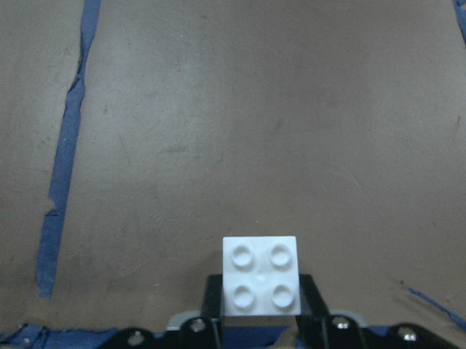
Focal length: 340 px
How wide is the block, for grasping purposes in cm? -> approx. 3 cm
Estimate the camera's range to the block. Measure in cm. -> approx. 14 cm
